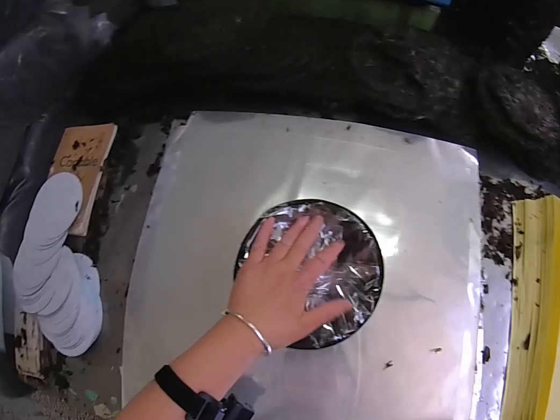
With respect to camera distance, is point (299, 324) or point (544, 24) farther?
point (544, 24)

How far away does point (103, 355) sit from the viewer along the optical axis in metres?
0.432

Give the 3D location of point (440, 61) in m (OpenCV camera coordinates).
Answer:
(0.259, -0.270, 0.487)

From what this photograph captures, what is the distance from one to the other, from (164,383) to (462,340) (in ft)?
1.310

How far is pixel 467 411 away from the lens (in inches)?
14.17

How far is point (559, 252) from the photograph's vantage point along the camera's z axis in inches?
15.71

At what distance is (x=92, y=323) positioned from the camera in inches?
16.83

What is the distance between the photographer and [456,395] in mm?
367

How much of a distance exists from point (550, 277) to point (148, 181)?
683mm

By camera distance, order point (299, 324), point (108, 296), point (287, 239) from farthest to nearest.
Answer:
point (108, 296) → point (287, 239) → point (299, 324)

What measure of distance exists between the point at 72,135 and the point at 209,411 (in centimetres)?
55.8

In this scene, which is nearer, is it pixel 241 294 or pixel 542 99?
pixel 241 294

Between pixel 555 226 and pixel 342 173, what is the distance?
0.381 meters

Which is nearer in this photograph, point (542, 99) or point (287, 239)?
point (287, 239)

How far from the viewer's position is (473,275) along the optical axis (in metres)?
0.436

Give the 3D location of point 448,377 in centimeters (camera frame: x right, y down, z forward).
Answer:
(23.3, 23.4, 37.9)

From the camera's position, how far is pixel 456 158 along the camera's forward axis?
1.624ft

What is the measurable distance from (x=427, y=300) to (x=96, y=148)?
2.009ft

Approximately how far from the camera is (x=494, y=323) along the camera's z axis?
0.408m

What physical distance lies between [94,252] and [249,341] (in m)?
0.334

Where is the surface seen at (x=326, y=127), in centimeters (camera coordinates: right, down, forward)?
(6.9, -13.2, 51.3)

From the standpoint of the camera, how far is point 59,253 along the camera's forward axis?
1.523ft

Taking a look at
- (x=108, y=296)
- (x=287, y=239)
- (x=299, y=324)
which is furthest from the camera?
(x=108, y=296)
